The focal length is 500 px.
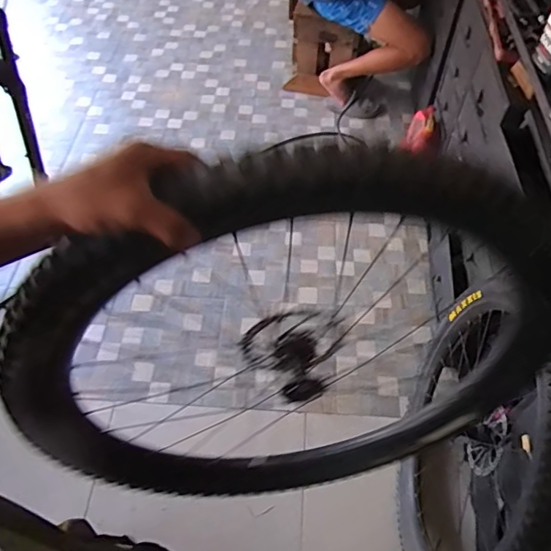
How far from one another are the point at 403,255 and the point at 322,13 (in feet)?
3.545

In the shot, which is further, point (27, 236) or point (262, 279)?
point (262, 279)

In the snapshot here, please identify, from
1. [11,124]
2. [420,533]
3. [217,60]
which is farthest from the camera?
[217,60]

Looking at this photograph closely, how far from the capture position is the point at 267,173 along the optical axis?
1.392 ft

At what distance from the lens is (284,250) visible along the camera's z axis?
192.2 cm

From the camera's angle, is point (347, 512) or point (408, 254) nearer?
point (347, 512)

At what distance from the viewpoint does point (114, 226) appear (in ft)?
1.322

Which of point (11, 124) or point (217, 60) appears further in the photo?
point (217, 60)

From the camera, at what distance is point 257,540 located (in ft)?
4.473

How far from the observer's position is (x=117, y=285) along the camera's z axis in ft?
1.563

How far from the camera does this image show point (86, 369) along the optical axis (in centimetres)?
172.0

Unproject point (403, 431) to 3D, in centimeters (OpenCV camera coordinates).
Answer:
(22.7, 27.5, 88.0)

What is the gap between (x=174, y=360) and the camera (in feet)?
5.534

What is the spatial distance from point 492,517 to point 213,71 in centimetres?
225.5

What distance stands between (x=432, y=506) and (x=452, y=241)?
0.819m

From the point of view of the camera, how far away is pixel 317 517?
139.0 centimetres

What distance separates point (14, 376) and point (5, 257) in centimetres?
19.0

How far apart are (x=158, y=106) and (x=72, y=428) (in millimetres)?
2061

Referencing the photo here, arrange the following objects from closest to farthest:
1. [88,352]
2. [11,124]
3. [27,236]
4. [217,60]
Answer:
1. [27,236]
2. [11,124]
3. [88,352]
4. [217,60]

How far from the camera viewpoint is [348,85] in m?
2.322

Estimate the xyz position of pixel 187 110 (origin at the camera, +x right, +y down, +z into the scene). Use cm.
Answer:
(-42.7, -79.9, 241.8)

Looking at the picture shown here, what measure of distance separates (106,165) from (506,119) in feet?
3.777

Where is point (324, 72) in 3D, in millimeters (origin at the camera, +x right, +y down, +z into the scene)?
(226, -936, 2288)
